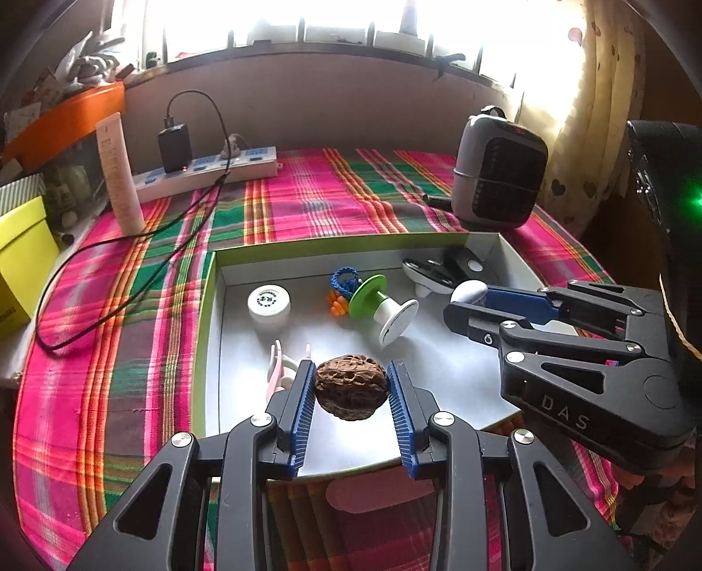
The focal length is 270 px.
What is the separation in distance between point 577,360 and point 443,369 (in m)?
0.09

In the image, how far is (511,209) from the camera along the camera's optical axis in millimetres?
265

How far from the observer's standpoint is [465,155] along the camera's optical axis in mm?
237

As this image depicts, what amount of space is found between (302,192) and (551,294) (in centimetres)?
27.9

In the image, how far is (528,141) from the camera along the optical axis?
8.23 inches

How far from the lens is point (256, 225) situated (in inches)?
9.78

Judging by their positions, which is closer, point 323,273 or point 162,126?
point 323,273

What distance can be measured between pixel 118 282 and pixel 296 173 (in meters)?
0.27

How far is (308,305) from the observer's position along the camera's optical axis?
0.18m

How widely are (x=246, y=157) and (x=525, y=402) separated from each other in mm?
404

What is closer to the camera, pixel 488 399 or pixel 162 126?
pixel 488 399

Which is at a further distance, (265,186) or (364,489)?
(265,186)

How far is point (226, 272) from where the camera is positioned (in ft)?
0.59

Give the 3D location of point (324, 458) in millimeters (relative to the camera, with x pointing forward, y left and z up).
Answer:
(119, 13, -81)

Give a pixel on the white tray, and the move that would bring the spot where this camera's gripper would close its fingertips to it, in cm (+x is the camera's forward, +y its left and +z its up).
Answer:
[211, 307], offset (1.9, 8.5, 2.9)

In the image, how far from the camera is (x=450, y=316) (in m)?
0.15

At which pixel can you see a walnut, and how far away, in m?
(351, 387), 0.099 m

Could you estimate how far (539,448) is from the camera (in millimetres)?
55

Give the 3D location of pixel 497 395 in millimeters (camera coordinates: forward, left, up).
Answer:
(148, -94, -63)
